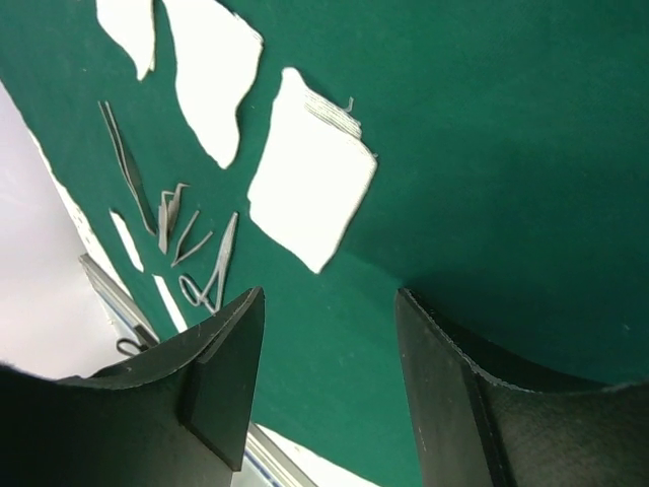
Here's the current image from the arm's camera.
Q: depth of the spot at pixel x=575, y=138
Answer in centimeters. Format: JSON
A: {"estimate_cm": 8.5}
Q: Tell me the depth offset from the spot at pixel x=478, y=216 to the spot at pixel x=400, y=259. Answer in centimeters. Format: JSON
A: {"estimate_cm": 2.9}
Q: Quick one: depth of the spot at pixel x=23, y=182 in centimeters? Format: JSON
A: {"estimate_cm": 55.7}
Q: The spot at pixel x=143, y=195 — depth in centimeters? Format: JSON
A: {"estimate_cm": 29.4}
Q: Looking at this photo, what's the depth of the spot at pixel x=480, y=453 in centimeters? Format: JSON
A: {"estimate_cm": 6.5}
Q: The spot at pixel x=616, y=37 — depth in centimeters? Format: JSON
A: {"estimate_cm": 7.3}
